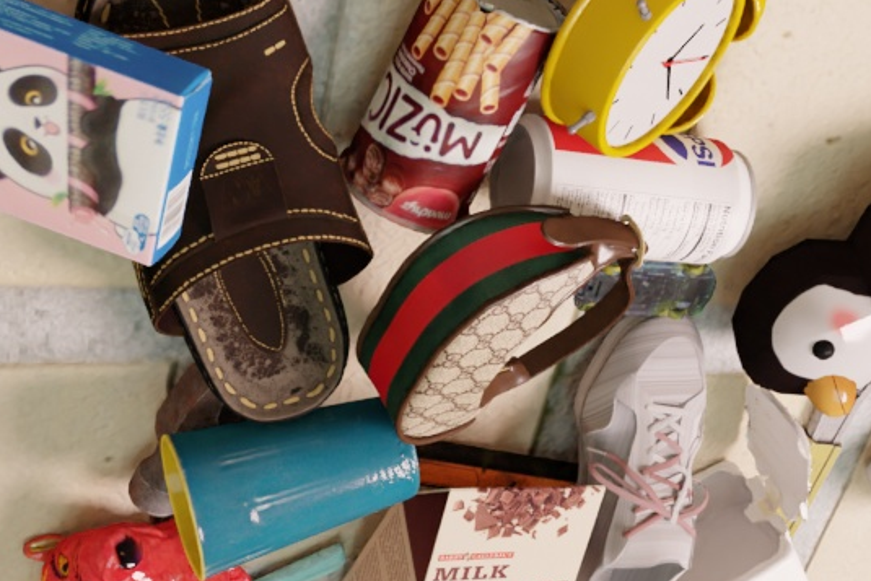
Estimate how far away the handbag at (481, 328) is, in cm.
77.2
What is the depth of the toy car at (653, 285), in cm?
87.9
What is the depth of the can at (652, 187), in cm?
80.4
